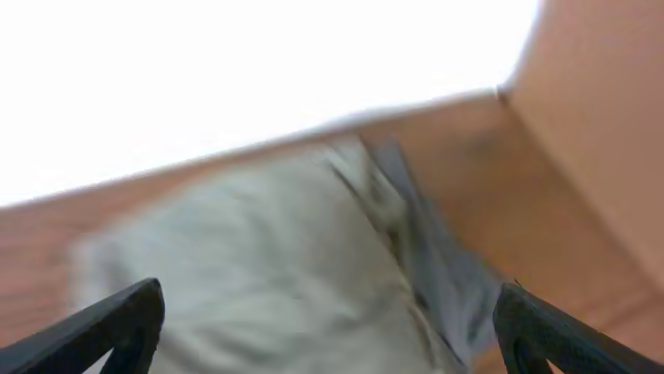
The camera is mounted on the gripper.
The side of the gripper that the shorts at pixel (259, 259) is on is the left.
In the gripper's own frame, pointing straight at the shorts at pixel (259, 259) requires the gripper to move down.
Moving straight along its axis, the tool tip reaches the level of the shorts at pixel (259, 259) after 8 in.
